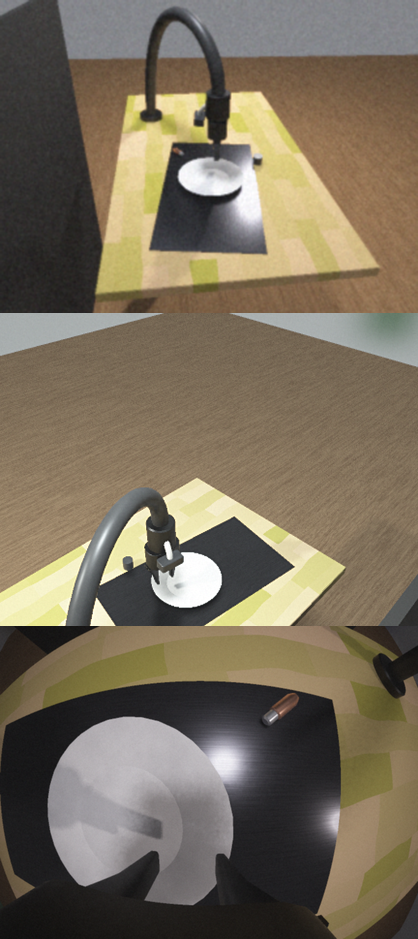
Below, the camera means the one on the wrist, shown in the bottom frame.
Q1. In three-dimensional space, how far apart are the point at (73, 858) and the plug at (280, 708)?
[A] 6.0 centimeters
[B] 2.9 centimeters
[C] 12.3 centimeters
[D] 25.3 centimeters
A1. D

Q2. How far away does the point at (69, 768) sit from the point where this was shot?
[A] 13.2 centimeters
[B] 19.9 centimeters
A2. A

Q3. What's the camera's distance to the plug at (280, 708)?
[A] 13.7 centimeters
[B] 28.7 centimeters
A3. A

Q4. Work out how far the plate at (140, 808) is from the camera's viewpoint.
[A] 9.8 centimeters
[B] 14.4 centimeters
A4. B

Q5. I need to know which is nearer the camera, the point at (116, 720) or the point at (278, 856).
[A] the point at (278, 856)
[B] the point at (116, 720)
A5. B

